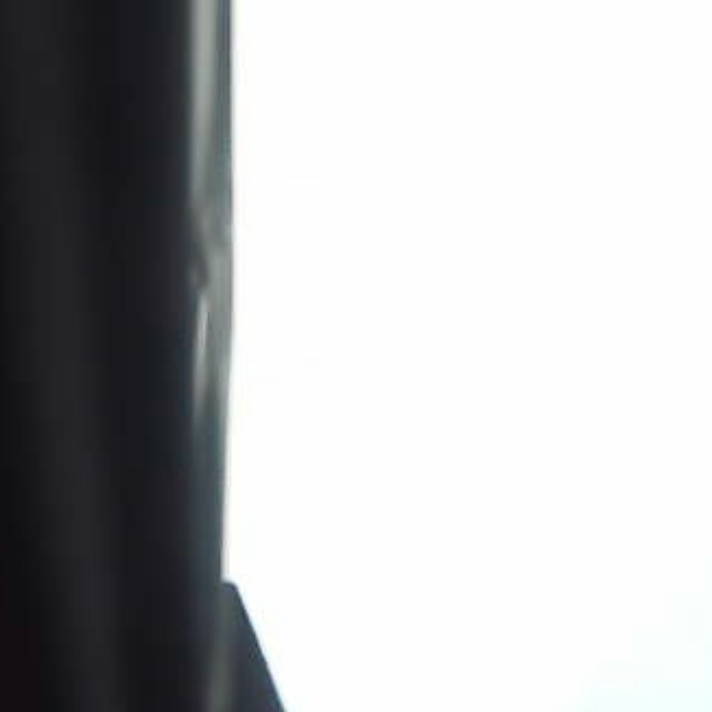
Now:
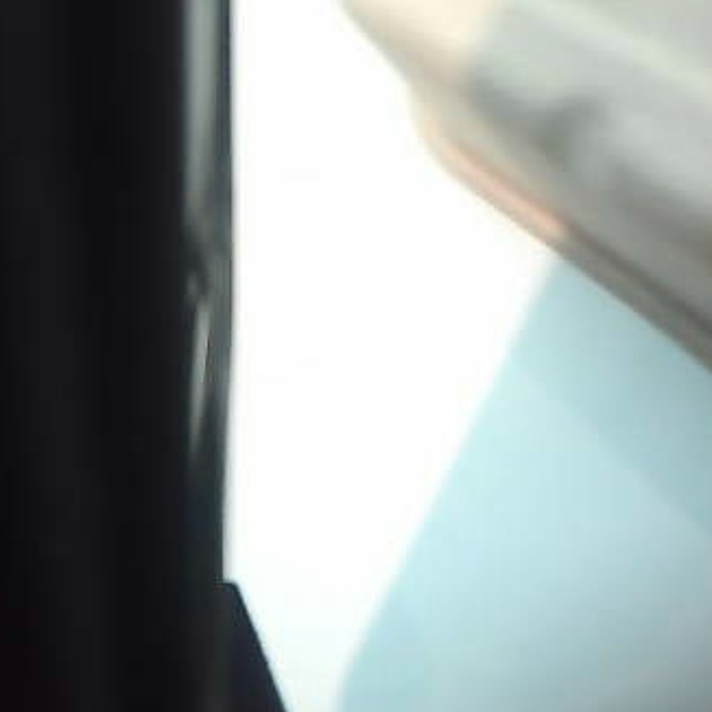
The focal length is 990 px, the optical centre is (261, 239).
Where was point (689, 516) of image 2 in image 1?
out of view
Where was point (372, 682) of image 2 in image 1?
out of view
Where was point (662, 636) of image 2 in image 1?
out of view
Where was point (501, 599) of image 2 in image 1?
out of view
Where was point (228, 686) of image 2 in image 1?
on the gripper
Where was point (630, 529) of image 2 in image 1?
out of view
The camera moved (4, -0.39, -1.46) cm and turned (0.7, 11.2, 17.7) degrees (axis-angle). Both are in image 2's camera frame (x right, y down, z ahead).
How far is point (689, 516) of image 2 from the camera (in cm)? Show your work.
Match in image 1: out of view, so can't triangulate
Estimated depth ≈ 15.6 cm
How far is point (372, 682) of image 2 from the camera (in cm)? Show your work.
Match in image 1: out of view, so can't triangulate
Estimated depth ≈ 19.2 cm
